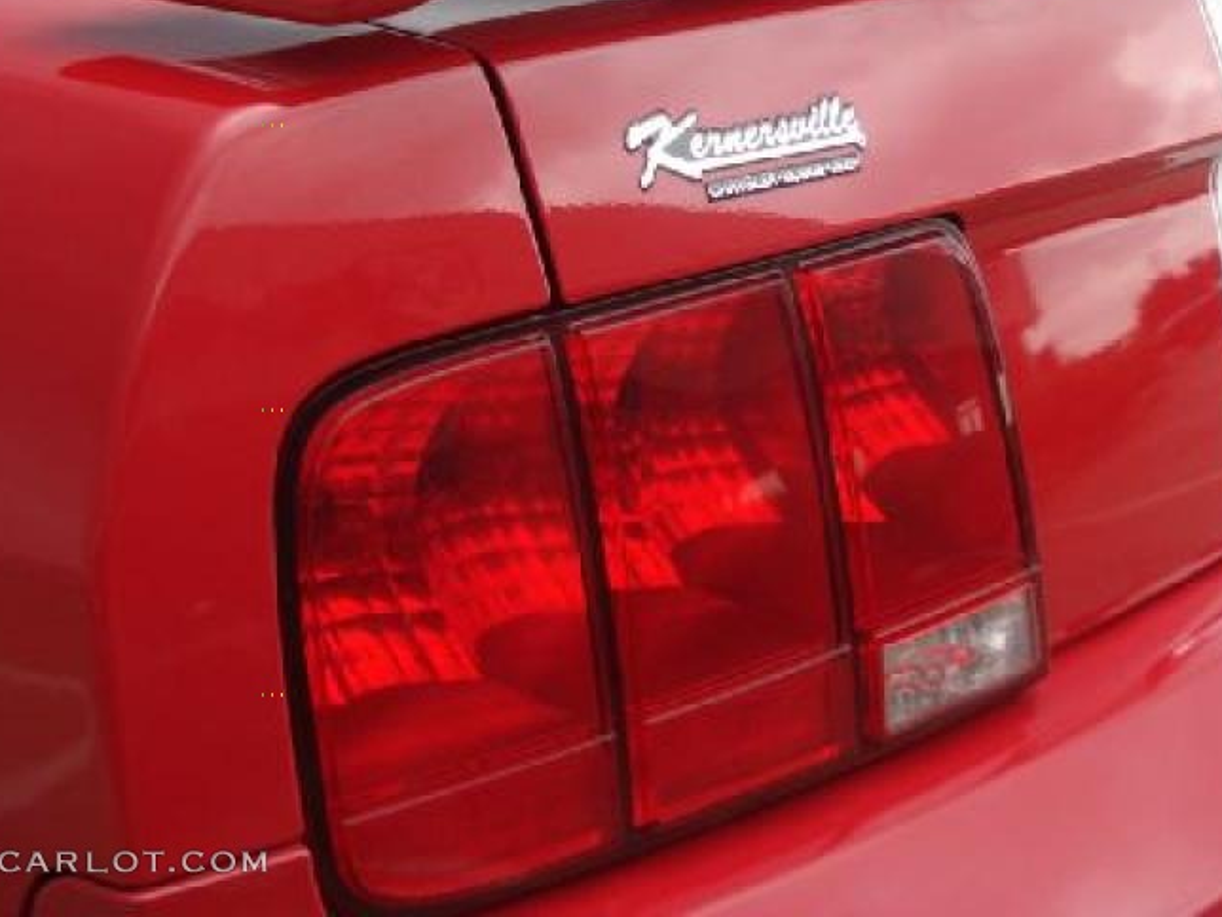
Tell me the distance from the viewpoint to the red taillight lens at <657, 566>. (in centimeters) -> about 139.4 centimeters
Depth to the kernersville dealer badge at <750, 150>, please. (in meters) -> about 1.414 meters
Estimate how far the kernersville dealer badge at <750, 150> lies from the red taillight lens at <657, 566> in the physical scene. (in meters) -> about 0.193 meters
